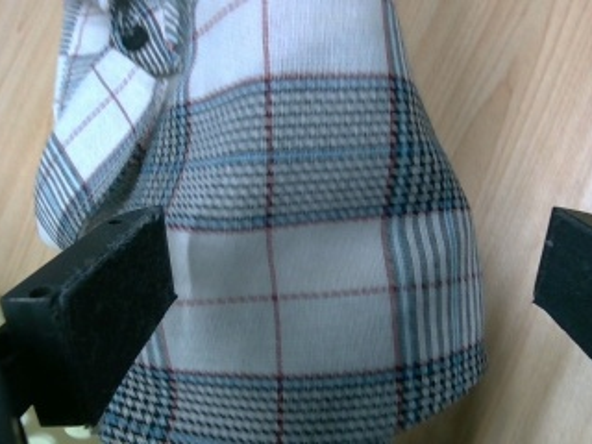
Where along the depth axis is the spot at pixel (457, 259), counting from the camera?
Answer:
Maybe 106mm.
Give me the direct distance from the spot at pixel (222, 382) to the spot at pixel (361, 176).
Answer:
Just about 63mm.
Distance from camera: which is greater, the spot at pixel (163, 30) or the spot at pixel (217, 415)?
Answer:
The spot at pixel (163, 30) is further away.
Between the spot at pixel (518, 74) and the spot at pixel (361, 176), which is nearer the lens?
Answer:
The spot at pixel (361, 176) is nearer.
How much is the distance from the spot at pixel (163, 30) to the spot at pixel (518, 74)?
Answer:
Straight line: 139mm.
